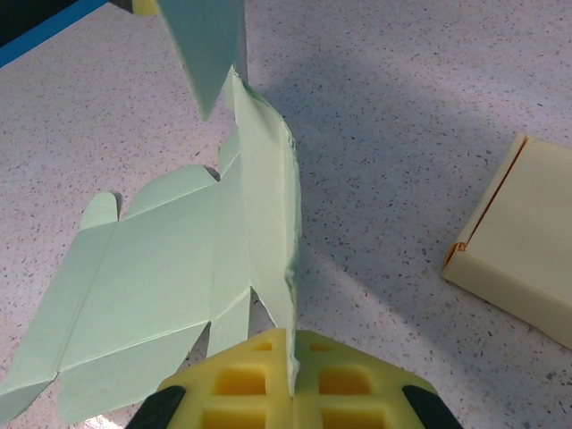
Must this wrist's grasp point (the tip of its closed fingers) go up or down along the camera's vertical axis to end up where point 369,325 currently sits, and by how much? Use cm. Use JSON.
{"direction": "down", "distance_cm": 3.6}

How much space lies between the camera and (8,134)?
41.5cm

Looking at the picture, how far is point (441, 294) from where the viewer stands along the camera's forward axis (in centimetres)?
23.0

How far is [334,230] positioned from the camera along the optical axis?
0.269m

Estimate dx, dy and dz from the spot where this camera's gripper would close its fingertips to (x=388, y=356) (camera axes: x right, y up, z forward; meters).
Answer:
(0.062, -0.051, 0.124)

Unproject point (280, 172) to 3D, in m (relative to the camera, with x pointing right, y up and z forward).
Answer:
(-0.002, 0.011, 0.087)

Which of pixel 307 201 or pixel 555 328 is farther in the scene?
pixel 307 201

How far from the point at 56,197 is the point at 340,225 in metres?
0.280

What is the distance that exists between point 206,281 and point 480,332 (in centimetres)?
17.9

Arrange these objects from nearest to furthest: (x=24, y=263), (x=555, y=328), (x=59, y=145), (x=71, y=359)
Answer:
(x=555, y=328) → (x=71, y=359) → (x=24, y=263) → (x=59, y=145)

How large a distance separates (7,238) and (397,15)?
46.8 centimetres

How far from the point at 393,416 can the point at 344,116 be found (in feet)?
0.999

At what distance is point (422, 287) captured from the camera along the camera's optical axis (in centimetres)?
23.5

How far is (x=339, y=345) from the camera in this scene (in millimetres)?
80

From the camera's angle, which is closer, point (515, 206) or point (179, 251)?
point (515, 206)

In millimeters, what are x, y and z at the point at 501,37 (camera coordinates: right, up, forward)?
(214, 181, 346)

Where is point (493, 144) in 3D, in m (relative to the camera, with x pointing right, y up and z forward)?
(0.168, 0.060, 0.282)

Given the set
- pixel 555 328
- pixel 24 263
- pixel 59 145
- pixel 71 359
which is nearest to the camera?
pixel 555 328

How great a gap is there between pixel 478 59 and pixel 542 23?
80 millimetres

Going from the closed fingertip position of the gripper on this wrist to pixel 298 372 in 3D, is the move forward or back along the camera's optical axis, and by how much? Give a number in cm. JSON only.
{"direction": "back", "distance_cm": 2.6}

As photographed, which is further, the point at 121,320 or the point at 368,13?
the point at 368,13

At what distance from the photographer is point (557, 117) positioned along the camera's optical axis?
28.5 centimetres

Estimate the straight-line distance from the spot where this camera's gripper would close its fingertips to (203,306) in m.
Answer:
0.149

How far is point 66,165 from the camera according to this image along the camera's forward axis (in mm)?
366

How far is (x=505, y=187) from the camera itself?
21.5 centimetres

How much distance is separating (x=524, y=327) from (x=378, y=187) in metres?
0.136

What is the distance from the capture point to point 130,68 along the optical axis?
17.37 inches
